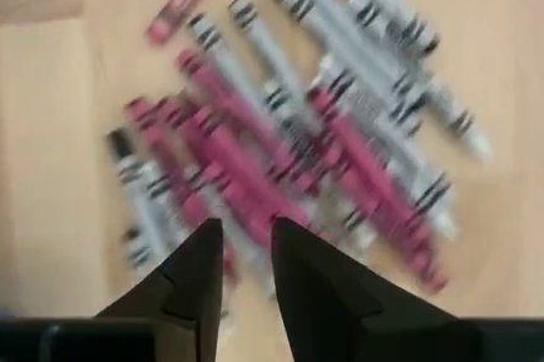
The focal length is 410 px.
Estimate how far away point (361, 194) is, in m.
0.168
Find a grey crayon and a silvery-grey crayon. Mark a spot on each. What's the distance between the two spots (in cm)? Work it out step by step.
Grey crayon: at (245, 14), depth ≈ 17.1 cm
Silvery-grey crayon: at (420, 35), depth ≈ 17.0 cm
Gap in the image plane ≈ 7.4 cm
Depth gap = 17.1 − 17.0 = 0.1 cm
Total distance = √(gap in the image plane² + depth gap²) = √(7.4² + 0.1²) = 7.4 cm
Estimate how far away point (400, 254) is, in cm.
17.2
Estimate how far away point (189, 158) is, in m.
0.173
